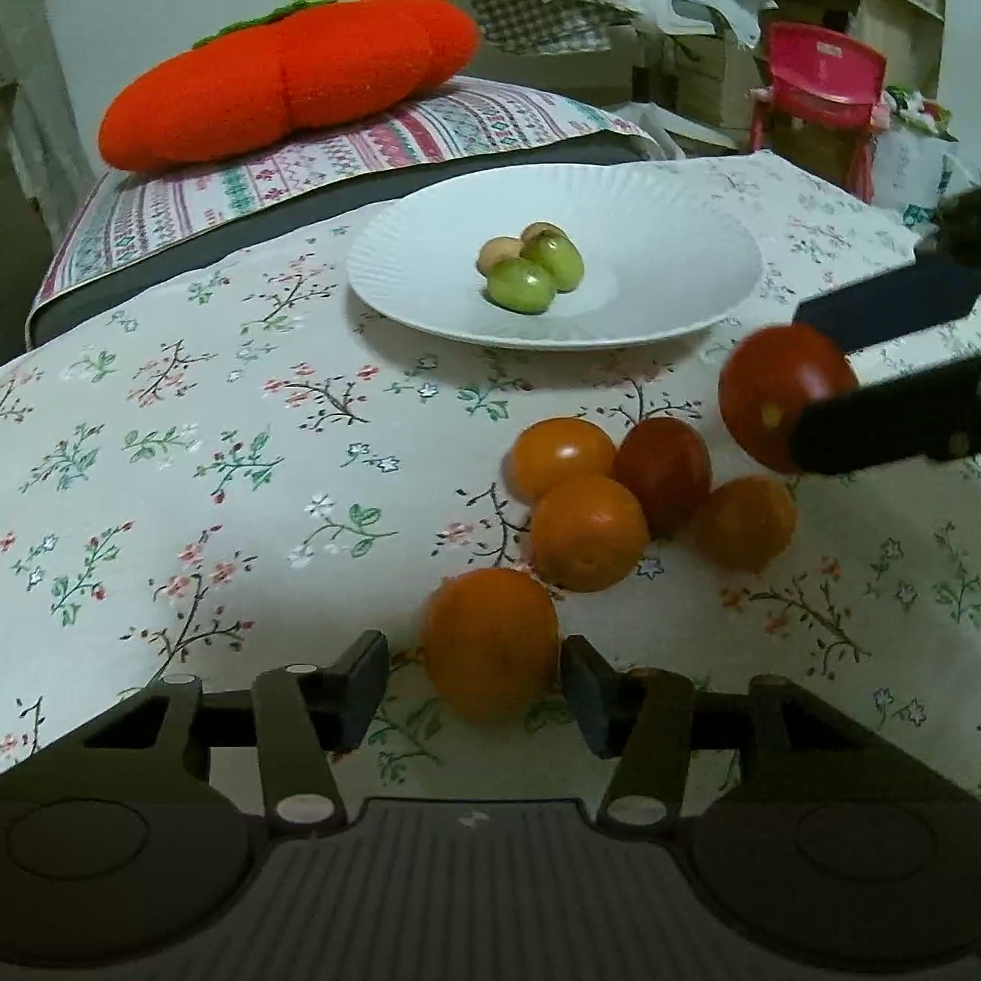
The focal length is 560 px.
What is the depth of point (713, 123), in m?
1.557
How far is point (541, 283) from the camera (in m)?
0.259
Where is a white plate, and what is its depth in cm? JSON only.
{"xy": [671, 260], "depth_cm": 27.2}
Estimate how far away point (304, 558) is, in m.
0.197
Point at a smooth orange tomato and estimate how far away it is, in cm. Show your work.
Position in the image: (554, 451)
Endpoints: (507, 473), (607, 435)
Size in pixels = √((607 - 507)² + (473 - 435)²) = 107 px
Actual size ≈ 3.7 cm
Distance from the camera = focal length · actual size / size in pixels = 560 · 3.7 / 107 = 19.4 cm
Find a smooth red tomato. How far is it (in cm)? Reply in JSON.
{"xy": [780, 369], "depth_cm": 11.1}
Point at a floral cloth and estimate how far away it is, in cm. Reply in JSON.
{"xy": [239, 472], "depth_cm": 22.5}
